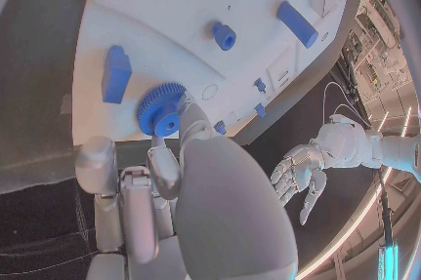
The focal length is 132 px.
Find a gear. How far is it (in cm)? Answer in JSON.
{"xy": [160, 110], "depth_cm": 11.8}
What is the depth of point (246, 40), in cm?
10.2
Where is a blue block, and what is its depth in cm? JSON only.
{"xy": [117, 72], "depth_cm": 5.7}
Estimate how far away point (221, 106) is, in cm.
20.8
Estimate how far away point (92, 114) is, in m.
0.094
